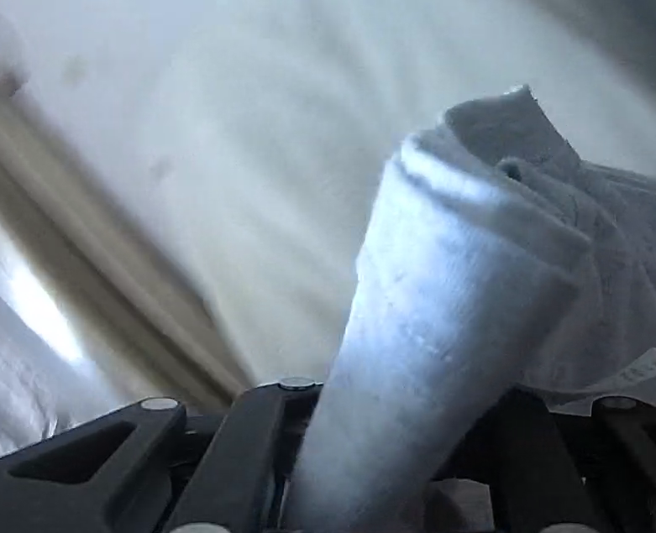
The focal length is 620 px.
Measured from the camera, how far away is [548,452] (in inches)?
3.01

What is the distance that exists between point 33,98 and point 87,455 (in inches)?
69.21

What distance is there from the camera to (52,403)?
1368 mm

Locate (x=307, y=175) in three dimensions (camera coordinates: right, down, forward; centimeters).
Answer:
(-2.9, -12.1, 83.4)

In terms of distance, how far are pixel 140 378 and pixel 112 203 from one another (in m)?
0.49

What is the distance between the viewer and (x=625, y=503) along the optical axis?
7.1 centimetres

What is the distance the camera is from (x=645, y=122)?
574mm

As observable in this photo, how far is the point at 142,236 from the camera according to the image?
1600 mm

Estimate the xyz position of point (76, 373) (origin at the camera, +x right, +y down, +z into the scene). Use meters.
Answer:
(-0.593, 0.256, 1.379)

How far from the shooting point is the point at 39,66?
4.906 ft

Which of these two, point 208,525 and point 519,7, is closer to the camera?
point 208,525

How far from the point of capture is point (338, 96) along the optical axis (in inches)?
30.26

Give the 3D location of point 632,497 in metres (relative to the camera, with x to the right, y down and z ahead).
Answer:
(0.038, 0.030, 0.070)

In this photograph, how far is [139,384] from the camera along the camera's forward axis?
4.510 feet

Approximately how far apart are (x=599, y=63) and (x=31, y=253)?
1299 millimetres

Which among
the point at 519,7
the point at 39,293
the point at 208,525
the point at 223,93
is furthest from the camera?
the point at 39,293

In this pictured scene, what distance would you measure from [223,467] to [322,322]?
0.87 m

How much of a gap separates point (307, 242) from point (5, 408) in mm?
893

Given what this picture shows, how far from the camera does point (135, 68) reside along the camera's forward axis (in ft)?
4.39

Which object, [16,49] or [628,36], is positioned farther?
[16,49]

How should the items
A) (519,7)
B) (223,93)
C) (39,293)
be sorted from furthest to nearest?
(39,293)
(223,93)
(519,7)

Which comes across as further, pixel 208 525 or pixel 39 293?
pixel 39 293

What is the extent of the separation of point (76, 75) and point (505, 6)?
1193 millimetres
